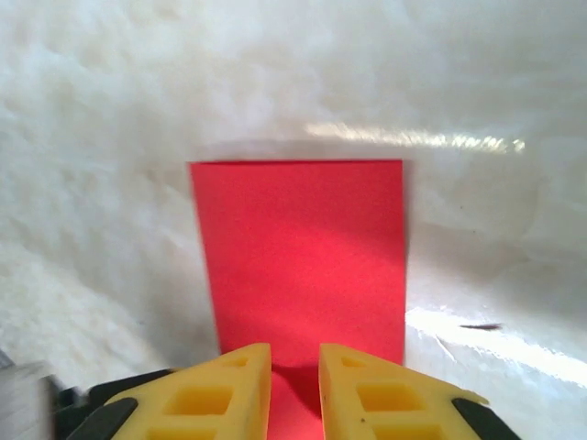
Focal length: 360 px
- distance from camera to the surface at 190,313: 7.7 inches
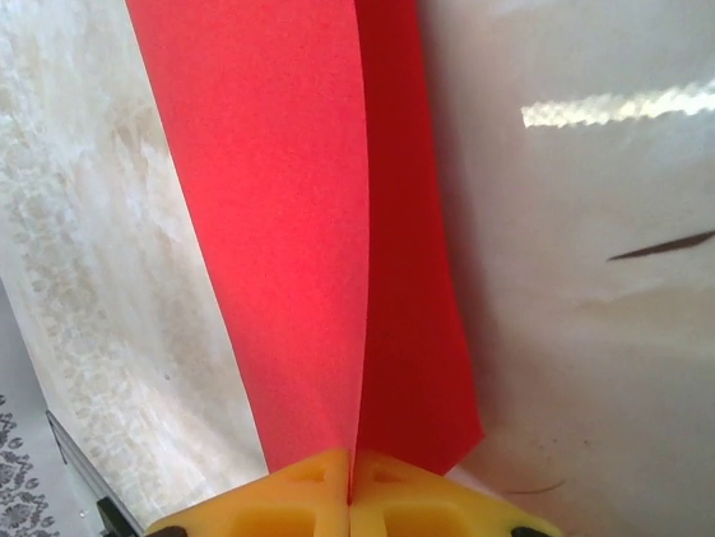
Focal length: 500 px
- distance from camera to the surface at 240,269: 5.3 inches
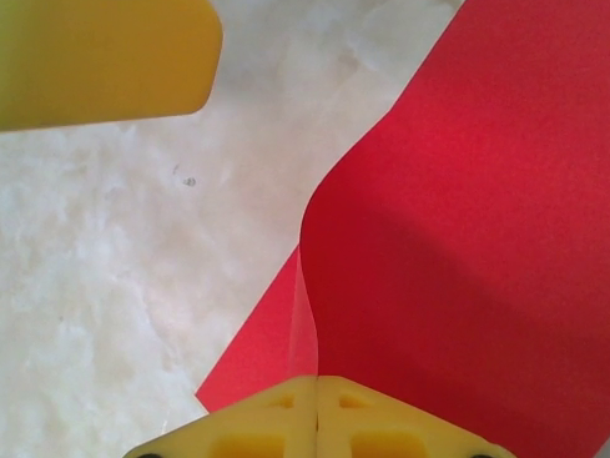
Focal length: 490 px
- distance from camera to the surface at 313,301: 5.9 inches
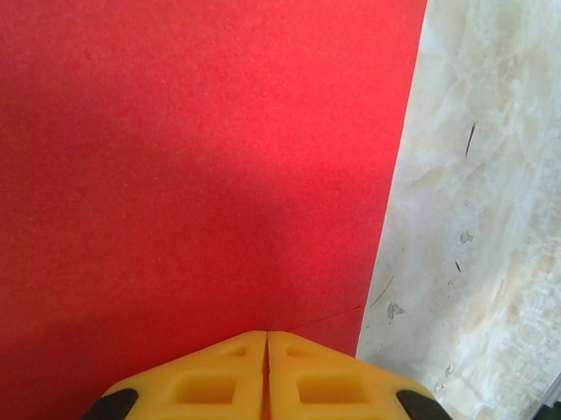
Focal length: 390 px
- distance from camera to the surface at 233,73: 2.8 inches
